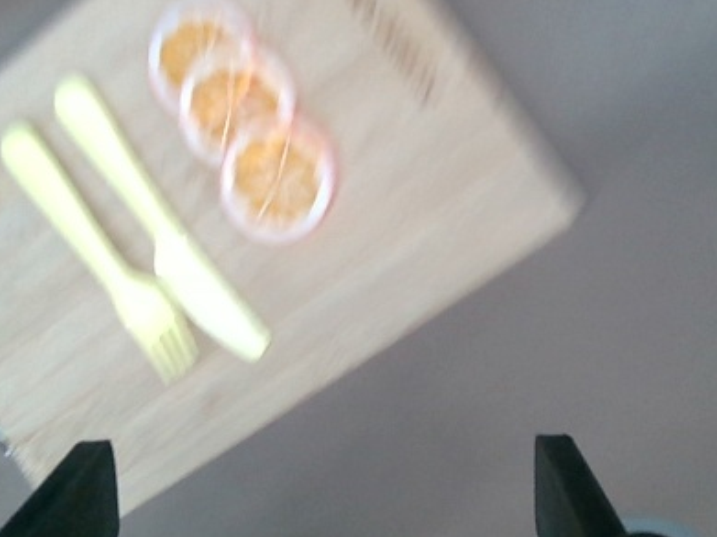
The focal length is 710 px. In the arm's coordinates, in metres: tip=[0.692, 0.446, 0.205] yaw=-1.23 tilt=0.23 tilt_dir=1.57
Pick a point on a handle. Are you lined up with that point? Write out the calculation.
Handle: pixel (28, 160)
Going straight down, the gripper lands at: (431, 294)
Error right in the picture ≈ -0.210 m
Error up in the picture ≈ 0.070 m
Picture right, in the arm's axes = (cos(yaw), sin(yaw)) = (cos(-1.23), sin(-1.23)) = (0.334, -0.942)
Picture up, in the arm's axes = (-sin(yaw), cos(yaw)) = (0.942, 0.334)
Move = error right · picture right + error up · picture up = -0.210 · (0.334, -0.942) + 0.070 · (0.942, 0.334) = (-0.004, 0.221) m
Target = tip + move = (0.692, 0.446) + (-0.004, 0.221) = (0.688, 0.667) m
Distance to move = √((-0.004)² + 0.221²) = 0.221 m
Lined up (within 0.02 m)? 0.221 ≥ 0.02, so no
